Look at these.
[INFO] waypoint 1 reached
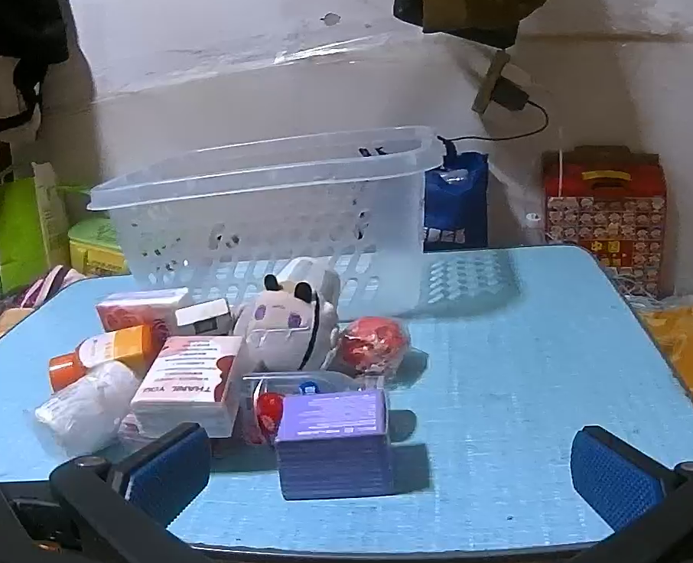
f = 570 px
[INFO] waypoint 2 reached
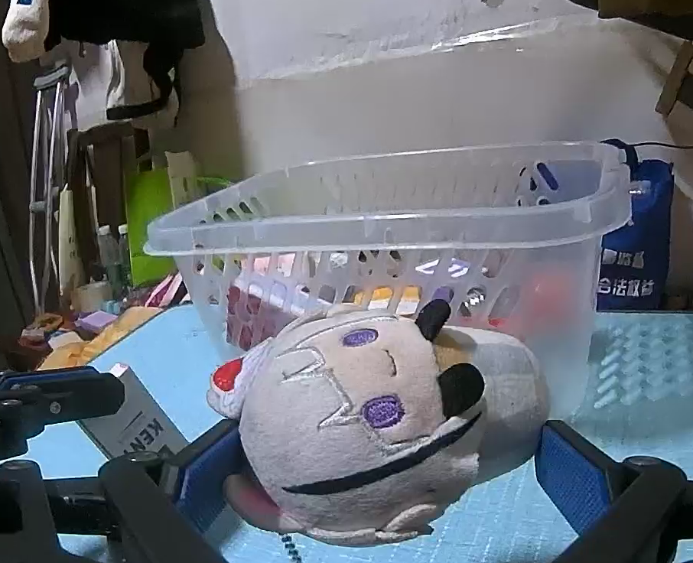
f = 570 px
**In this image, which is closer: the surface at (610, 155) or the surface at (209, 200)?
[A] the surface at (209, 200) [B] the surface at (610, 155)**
[B]

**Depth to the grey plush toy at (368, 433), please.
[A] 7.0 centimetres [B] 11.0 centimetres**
[B]

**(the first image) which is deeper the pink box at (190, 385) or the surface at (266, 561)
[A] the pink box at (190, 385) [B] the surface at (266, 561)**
[A]

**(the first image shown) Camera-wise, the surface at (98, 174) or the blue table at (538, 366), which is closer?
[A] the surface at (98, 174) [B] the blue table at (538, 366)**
[B]

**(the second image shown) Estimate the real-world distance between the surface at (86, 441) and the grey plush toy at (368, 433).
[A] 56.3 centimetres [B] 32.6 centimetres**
[B]

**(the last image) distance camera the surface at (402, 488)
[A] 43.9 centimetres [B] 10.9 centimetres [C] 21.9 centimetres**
[B]

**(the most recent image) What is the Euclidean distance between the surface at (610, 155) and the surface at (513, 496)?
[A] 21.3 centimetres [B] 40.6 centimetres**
[A]

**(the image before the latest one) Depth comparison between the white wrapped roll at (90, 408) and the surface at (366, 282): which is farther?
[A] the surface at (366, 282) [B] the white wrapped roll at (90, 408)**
[A]

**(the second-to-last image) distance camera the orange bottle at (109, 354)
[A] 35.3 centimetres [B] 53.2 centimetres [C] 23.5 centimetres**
[A]

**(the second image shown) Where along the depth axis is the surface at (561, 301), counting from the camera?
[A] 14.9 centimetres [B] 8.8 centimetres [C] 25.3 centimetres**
[C]

